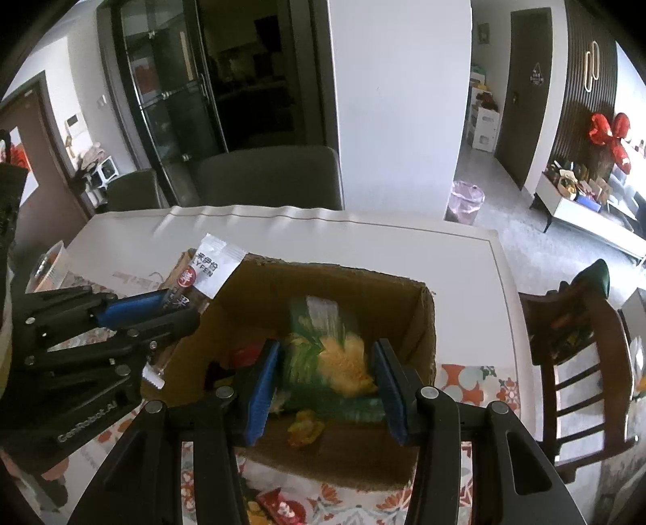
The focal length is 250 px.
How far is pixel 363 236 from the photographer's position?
0.441 meters

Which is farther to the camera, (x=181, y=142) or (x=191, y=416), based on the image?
(x=181, y=142)

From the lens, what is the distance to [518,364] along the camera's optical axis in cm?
25.7

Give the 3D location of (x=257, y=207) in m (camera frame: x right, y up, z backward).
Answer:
(-0.153, 0.157, -0.522)

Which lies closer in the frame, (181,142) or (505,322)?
(505,322)

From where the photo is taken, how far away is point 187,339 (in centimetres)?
23.5

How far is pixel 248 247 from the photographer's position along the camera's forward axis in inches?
17.59

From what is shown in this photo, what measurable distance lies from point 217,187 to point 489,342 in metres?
0.644

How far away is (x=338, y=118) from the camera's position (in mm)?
980

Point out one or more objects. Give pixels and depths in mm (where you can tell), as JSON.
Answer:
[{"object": "green cracker pack", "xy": [323, 355], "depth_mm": 110}, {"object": "wooden chair", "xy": [577, 343]}]

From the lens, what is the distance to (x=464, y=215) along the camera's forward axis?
53.88 inches

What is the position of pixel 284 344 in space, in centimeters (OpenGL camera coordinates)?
(-2.0, -3.1, -11.5)

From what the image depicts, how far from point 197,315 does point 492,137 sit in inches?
139.66

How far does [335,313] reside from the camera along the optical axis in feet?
0.388

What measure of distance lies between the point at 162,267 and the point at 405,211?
4.041ft

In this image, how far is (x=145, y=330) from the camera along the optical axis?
0.098m

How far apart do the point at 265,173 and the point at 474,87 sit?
135.35 inches

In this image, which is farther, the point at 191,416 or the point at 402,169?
the point at 402,169
